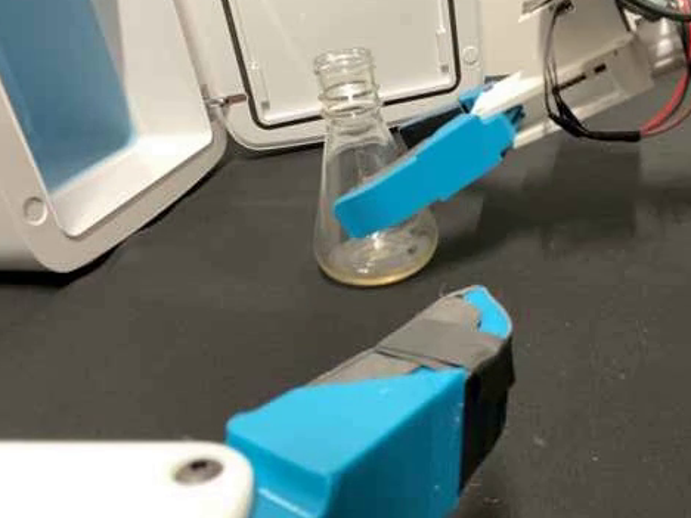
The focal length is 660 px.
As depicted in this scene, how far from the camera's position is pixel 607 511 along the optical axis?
0.775 feet

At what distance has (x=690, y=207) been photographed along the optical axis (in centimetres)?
41.8

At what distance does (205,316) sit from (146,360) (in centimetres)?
4.5

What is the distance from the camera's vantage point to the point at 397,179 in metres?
0.356

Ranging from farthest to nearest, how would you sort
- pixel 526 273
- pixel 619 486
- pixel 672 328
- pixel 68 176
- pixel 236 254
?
1. pixel 68 176
2. pixel 236 254
3. pixel 526 273
4. pixel 672 328
5. pixel 619 486

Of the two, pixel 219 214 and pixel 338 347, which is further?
pixel 219 214

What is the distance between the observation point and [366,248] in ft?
1.233

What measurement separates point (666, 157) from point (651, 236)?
5.18 inches

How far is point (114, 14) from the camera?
617mm

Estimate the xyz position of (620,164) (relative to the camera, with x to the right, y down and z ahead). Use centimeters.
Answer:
(21.2, -7.3, 49.6)

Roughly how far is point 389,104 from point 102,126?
28.1cm

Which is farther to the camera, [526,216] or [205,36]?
[205,36]

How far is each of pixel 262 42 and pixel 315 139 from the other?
0.105 meters

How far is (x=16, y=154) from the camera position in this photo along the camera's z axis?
0.438 metres

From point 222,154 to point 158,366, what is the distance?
1.090 ft

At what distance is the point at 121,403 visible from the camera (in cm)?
34.7

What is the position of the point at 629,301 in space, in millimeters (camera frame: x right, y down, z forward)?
(150, 23, 342)

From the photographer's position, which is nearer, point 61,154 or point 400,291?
point 400,291

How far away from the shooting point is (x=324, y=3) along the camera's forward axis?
2.027 feet

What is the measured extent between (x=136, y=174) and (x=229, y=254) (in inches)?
6.31

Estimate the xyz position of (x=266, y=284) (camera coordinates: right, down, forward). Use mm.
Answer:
(-51, 16, 430)

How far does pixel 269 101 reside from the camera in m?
0.649

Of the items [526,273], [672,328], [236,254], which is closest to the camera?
[672,328]
